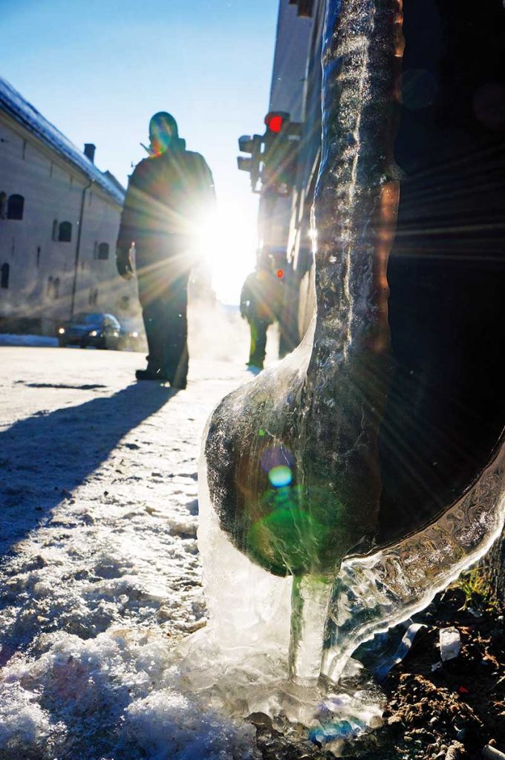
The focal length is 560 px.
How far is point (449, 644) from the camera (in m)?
1.15
